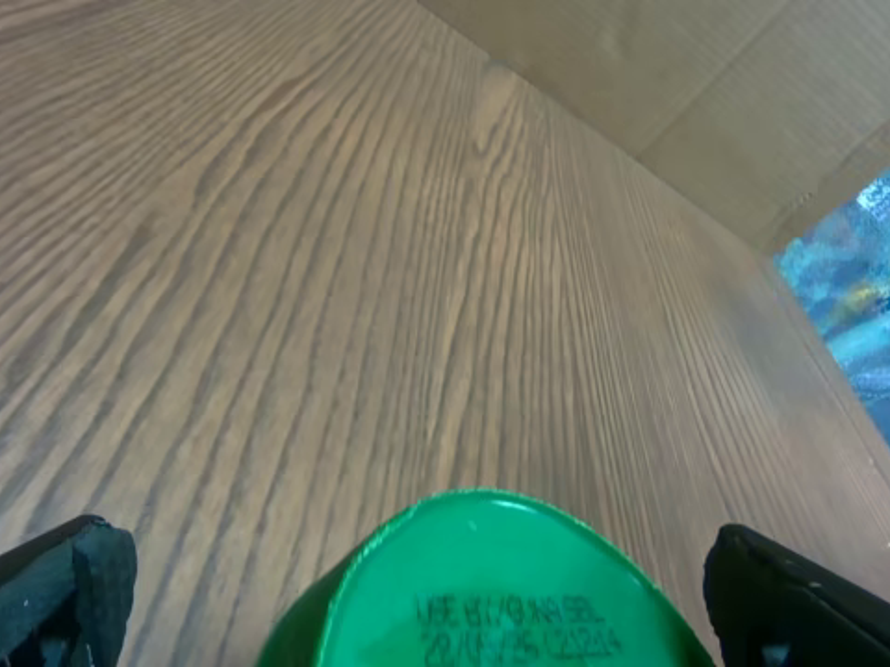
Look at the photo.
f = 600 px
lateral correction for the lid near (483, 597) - Right by 0.9cm
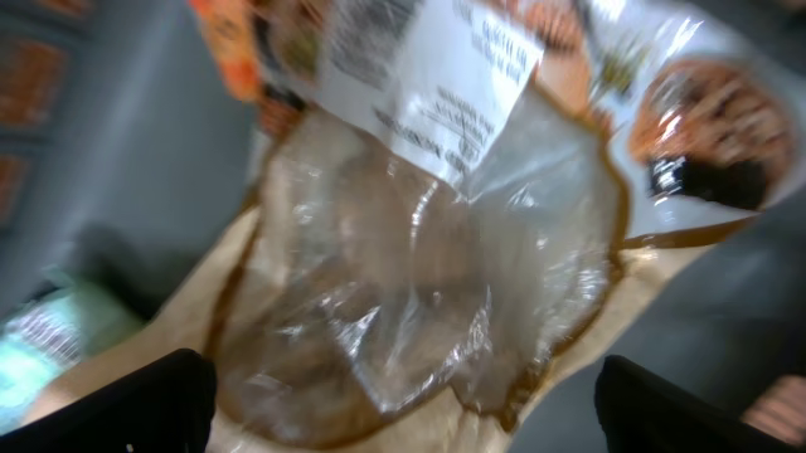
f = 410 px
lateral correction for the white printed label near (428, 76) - Right by 0.7cm
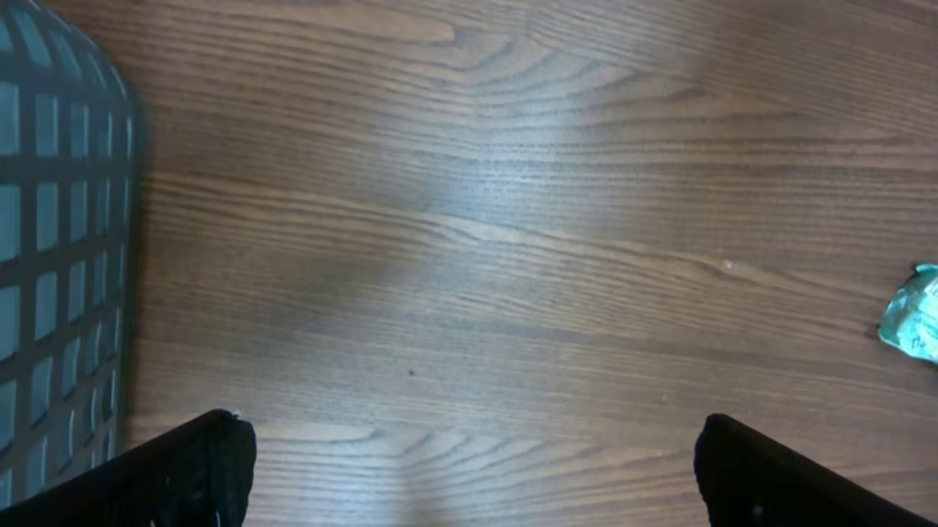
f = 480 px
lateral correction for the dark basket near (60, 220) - Left by 17.1cm
